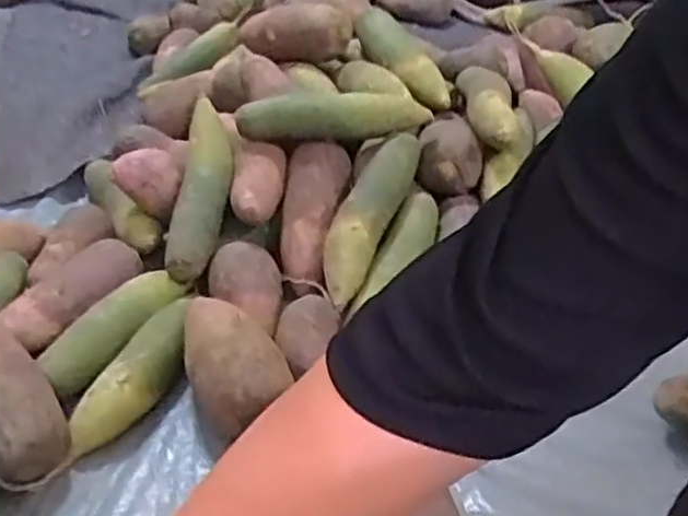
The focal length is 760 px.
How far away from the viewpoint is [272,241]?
85.3cm

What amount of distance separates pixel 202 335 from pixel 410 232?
0.274 metres

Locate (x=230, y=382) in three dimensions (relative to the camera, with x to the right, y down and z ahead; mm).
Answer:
(-93, 102, 618)

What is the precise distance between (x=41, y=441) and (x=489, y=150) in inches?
22.89

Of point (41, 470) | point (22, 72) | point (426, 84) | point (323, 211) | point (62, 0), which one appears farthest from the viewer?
point (62, 0)

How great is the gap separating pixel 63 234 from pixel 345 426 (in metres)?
0.604

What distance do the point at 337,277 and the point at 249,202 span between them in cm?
12.5

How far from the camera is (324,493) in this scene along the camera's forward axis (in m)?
0.297

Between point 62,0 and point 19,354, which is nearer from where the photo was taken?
point 19,354

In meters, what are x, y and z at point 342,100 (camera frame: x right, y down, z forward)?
(-0.001, -0.175, 0.840)

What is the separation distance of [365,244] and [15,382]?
1.174 feet

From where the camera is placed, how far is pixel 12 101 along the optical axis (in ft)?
3.914

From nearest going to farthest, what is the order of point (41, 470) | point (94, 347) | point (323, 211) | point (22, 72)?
point (41, 470) → point (94, 347) → point (323, 211) → point (22, 72)

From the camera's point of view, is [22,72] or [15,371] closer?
[15,371]

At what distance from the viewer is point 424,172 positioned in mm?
863

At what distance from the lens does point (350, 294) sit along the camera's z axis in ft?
2.482

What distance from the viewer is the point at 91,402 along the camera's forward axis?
0.636 meters

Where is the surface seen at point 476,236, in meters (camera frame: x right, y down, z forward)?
(0.048, -0.008, 0.277)

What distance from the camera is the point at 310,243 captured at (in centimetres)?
82.0

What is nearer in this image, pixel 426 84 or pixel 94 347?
pixel 94 347

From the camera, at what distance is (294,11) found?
1.018m

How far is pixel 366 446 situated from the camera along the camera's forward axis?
29.7cm

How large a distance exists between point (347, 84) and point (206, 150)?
0.728 ft
